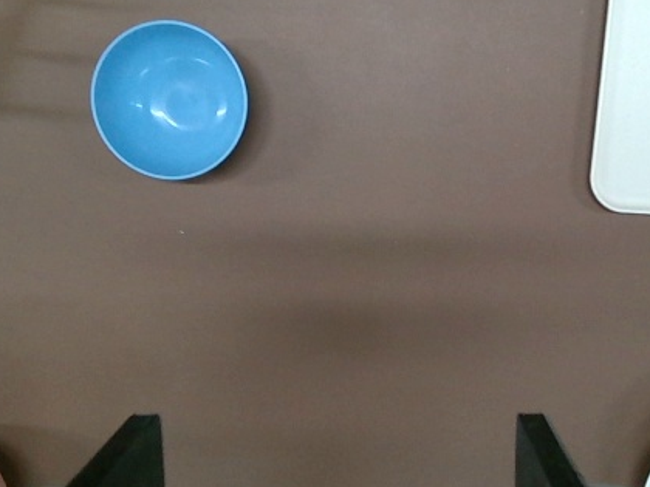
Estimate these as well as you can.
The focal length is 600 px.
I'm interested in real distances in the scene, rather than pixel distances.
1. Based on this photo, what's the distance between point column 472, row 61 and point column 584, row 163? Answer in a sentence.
The Euclidean distance from point column 472, row 61 to point column 584, row 163 measures 14.2 cm.
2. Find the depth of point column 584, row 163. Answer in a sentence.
The estimated depth of point column 584, row 163 from the camera is 53.8 cm.
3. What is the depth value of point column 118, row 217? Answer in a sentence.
Looking through the camera, point column 118, row 217 is about 59.7 cm away.
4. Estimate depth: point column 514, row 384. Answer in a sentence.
In camera coordinates, point column 514, row 384 has a depth of 59.0 cm.
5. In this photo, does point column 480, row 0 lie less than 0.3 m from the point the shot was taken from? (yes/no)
no
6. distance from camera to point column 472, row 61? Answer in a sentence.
The camera sees point column 472, row 61 at a depth of 53.0 cm.
